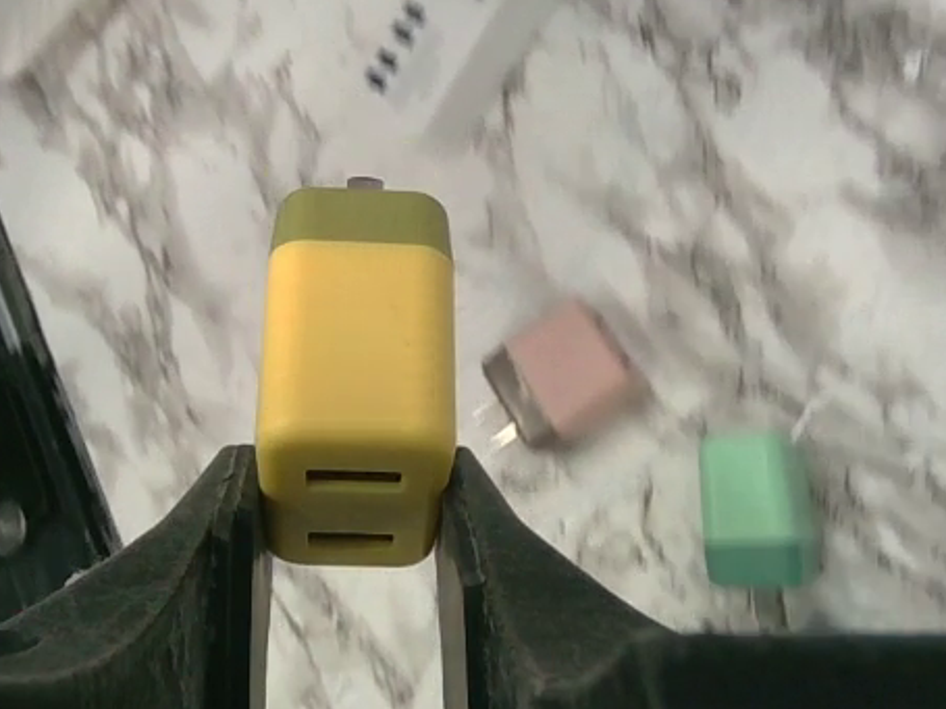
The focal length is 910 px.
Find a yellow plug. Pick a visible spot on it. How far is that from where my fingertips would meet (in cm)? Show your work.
Where the fingertips would meet: pixel (358, 463), depth ≈ 14.9 cm
Yellow plug: pixel (356, 375), depth ≈ 11.9 cm
Forward = object depth − fingertip depth = 11.9 − 14.9 = -3.0 cm
Right of the fingertips ≈ 0.1 cm
Down from the fingertips ≈ -1.5 cm
Distance = √(forward² + right² + down²) = √((-3.0)² + 0.1² + (-1.5)²) = 3.4 cm
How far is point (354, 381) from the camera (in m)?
0.12
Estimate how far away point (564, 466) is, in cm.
34.0
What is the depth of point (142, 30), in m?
0.52
